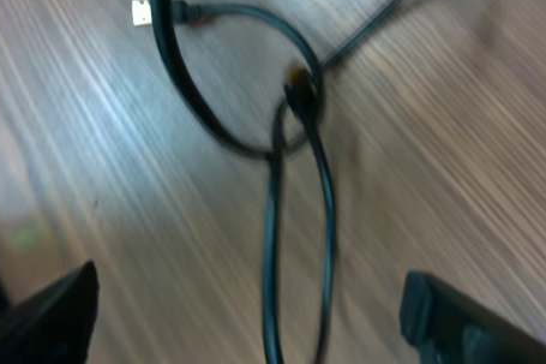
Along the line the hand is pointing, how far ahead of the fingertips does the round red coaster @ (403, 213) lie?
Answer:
round red coaster not visible
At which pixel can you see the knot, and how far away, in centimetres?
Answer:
(301, 93), 21 centimeters
